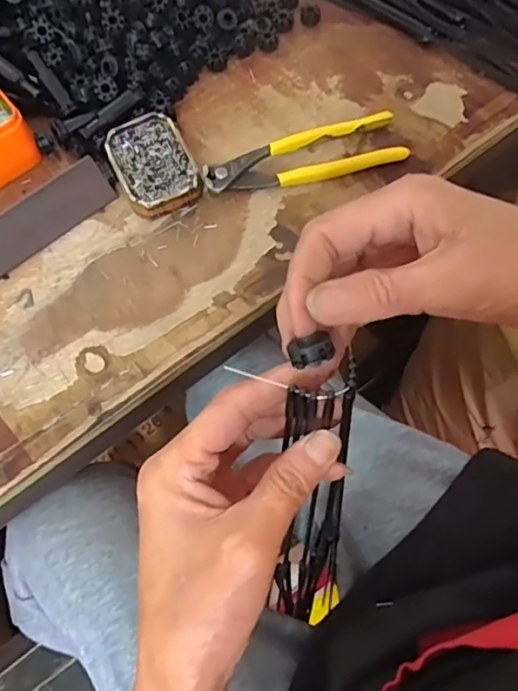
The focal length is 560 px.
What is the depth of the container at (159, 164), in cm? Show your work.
Edges: (133, 119), (175, 210)
True size parallel to the image plane ≈ 8.3 cm
Size in pixels = √((175 - 133)² + (210 - 119)²) = 100 px
Depth = focal length × true size / size in pixels = 560 × 8.3 / 100 = 46.5 cm
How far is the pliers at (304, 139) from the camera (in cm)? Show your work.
Edges: (203, 182), (392, 119)
True size parallel to the image plane ≈ 16.6 cm
Size in pixels = √((392 - 203)² + (182 - 119)²) = 199 px
Depth = focal length × true size / size in pixels = 560 × 16.6 / 199 = 46.7 cm
